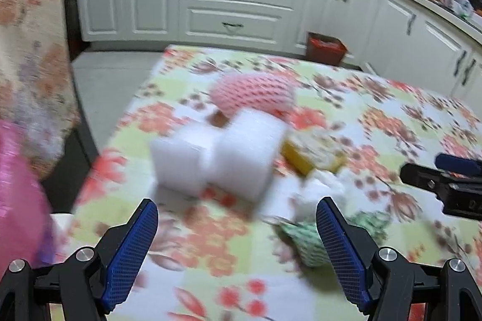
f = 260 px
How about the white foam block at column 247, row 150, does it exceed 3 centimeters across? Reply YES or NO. YES.
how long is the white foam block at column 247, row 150 8.4 centimeters.
